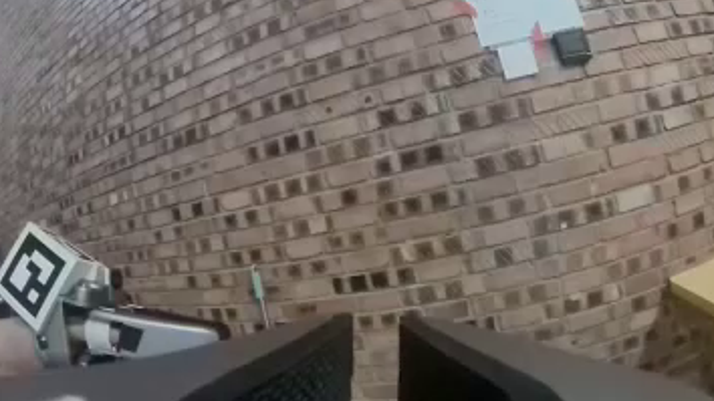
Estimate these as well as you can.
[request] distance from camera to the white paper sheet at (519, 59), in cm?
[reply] 71.1 cm
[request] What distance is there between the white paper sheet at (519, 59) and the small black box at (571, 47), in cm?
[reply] 14.6 cm
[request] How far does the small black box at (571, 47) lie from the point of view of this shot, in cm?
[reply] 67.2 cm
